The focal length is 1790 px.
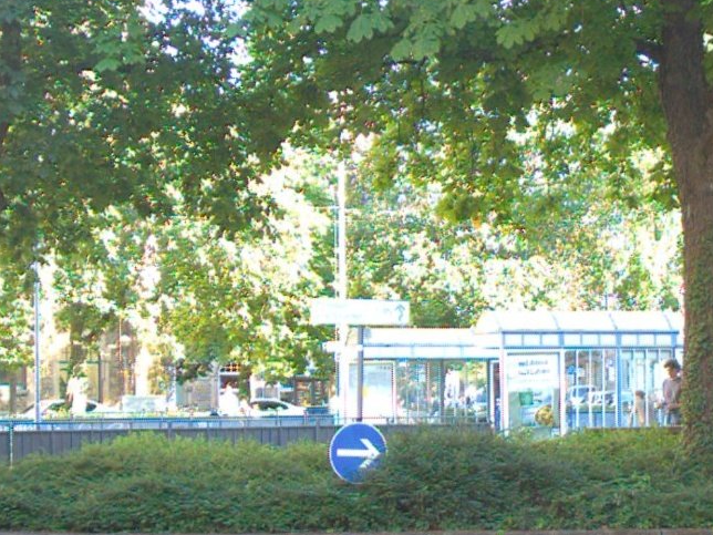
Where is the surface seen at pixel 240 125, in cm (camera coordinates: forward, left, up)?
(2294, 145, 170)

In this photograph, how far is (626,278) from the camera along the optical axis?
59.0 metres

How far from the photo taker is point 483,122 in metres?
21.5

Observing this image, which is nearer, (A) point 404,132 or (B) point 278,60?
(B) point 278,60

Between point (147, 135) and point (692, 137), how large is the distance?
6.28m

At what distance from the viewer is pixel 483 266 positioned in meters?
53.1

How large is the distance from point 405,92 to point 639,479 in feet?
21.1

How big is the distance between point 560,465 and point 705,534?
1.60 metres

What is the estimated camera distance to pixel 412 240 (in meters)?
54.8

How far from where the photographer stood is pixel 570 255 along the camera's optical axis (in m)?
57.5

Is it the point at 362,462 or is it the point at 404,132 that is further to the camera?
the point at 404,132

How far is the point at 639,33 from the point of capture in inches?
886

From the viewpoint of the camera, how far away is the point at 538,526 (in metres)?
16.9

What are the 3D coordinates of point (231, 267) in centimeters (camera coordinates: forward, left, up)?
(5413, 370, 0)

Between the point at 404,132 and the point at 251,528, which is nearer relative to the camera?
the point at 251,528

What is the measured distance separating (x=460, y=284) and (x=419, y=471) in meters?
36.0

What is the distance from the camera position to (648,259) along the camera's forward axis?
179ft

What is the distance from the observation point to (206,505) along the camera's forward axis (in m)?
17.8

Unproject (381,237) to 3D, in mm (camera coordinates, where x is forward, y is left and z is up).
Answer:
(54928, -767, 872)

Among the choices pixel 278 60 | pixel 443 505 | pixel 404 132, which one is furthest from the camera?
pixel 404 132

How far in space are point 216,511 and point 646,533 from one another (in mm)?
4233

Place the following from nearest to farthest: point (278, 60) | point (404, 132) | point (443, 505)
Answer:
1. point (443, 505)
2. point (278, 60)
3. point (404, 132)

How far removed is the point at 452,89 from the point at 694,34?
17.0 ft
